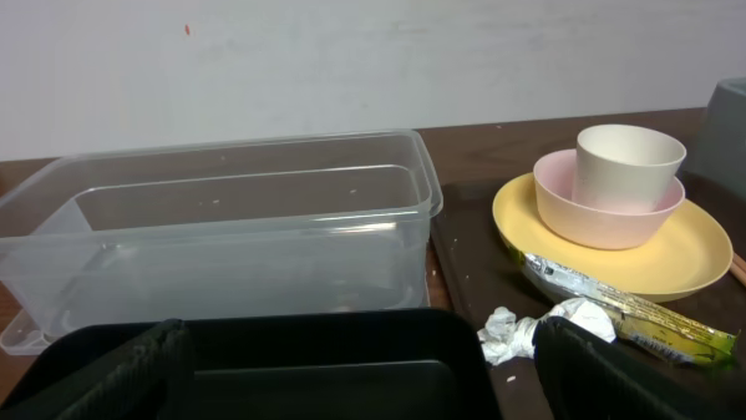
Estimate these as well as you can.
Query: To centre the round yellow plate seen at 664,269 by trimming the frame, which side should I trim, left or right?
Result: left
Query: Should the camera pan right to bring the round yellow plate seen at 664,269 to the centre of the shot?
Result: yes
